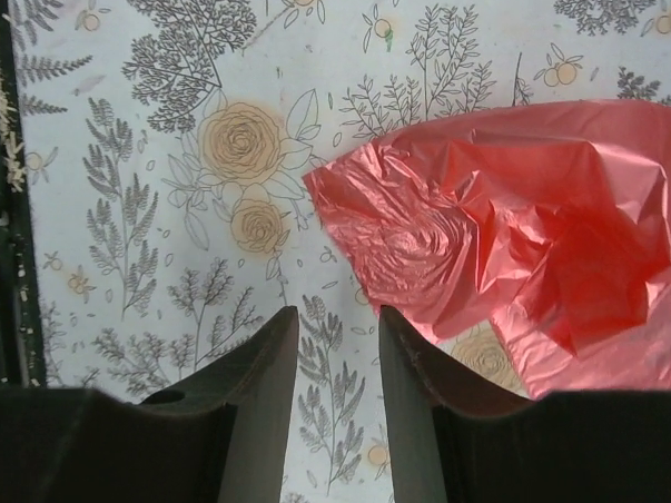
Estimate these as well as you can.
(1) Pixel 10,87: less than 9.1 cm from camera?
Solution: no
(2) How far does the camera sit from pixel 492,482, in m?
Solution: 0.047 m
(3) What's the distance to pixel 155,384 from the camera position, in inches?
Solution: 9.1 in
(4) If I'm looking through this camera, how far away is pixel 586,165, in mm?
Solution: 167 mm
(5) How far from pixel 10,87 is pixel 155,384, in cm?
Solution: 16.5 cm
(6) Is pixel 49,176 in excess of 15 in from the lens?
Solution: no
